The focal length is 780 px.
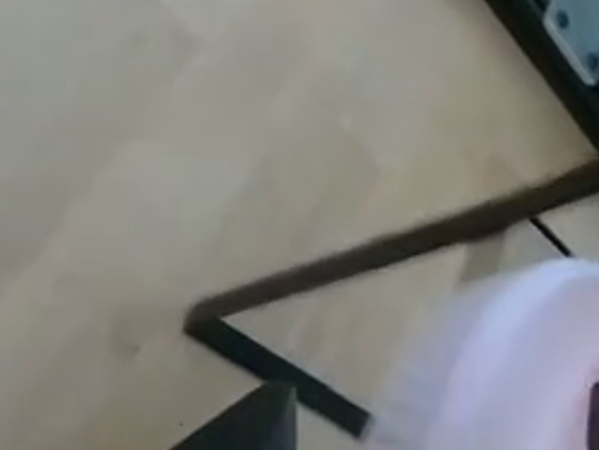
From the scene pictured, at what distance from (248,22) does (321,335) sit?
0.125 m

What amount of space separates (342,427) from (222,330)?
0.064 metres

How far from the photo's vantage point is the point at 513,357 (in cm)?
13.7

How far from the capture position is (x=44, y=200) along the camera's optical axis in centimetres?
25.4

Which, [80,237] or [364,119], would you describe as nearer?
[80,237]

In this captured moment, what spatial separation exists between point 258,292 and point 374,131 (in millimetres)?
95

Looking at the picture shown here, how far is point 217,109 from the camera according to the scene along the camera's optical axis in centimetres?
29.7

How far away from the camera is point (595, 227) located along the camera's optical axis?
422 millimetres

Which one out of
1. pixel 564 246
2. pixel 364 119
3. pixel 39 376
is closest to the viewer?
pixel 39 376

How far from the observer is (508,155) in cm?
39.1

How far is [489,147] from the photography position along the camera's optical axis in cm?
38.3

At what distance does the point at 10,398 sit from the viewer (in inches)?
9.29

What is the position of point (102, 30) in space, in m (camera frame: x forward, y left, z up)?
(0.277, 0.065, 0.065)

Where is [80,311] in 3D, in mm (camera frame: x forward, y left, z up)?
(253, 69, -28)

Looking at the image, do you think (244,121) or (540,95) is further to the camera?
(540,95)

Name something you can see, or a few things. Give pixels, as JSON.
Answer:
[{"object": "pink slide", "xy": [424, 448]}]

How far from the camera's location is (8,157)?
0.250m
